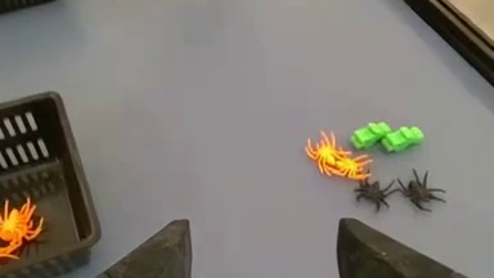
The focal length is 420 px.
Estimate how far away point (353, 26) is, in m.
0.408
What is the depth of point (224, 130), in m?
0.326
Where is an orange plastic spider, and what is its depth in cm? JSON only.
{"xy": [14, 231], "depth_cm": 26.0}
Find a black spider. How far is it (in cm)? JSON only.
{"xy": [421, 194], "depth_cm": 30.2}
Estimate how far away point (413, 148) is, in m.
0.328
